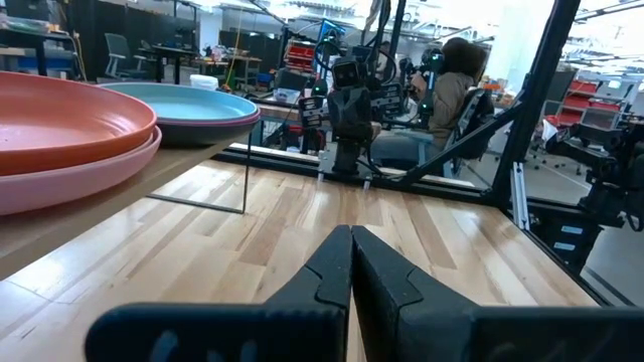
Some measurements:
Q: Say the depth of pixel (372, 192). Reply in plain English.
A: The camera is 29.1 inches from pixel (372, 192).
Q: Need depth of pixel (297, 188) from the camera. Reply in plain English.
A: 27.2 inches.
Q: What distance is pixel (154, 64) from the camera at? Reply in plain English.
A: About 201.5 inches from the camera.
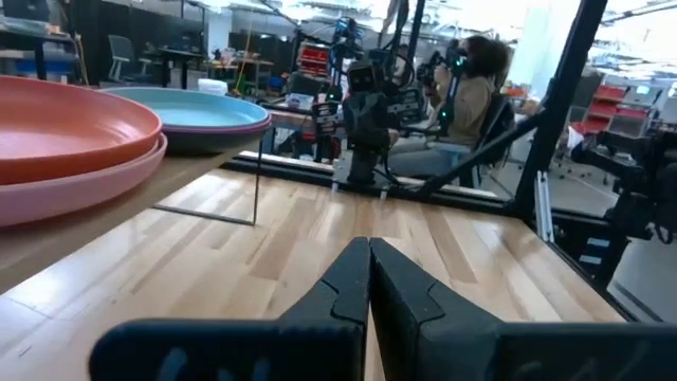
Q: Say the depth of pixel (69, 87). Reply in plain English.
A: The camera is 10.7 inches from pixel (69, 87).
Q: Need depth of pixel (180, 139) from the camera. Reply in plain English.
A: 12.2 inches.
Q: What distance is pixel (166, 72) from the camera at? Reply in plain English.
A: About 197.9 inches from the camera.
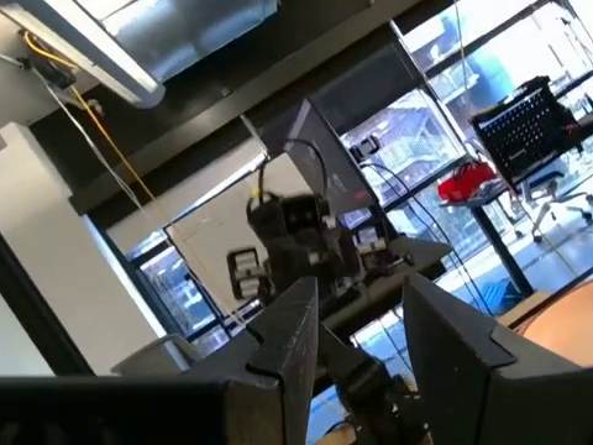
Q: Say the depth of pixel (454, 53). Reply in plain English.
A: The camera is 139.5 inches from pixel (454, 53).
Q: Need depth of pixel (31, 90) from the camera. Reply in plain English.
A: 124.9 inches.
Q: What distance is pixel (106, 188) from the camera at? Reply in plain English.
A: About 138.7 inches from the camera.
